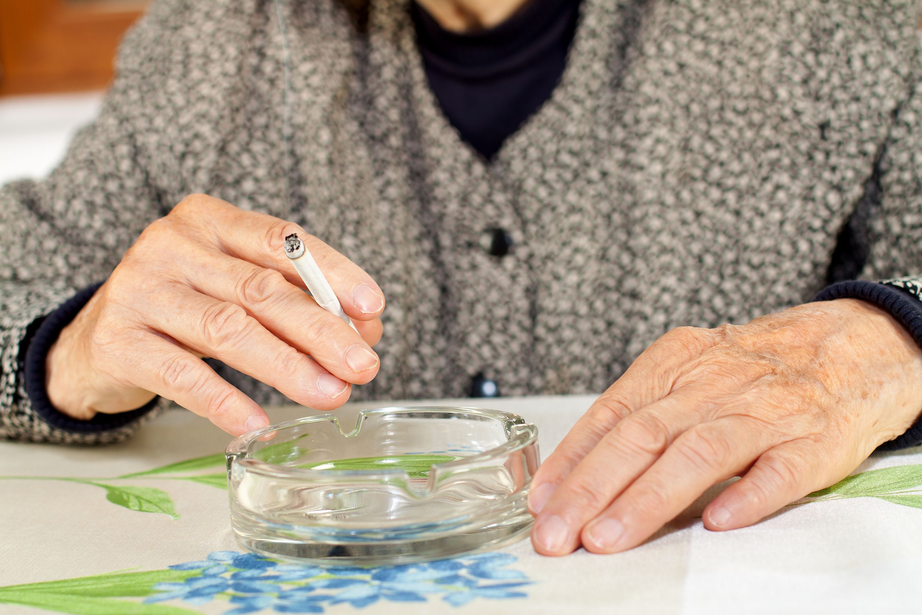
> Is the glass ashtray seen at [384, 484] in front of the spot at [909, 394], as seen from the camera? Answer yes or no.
yes
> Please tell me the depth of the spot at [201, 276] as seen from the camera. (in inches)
20.4
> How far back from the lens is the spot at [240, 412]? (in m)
0.488
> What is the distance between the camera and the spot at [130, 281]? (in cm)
52.1
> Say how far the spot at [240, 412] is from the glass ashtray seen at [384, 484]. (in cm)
10.5
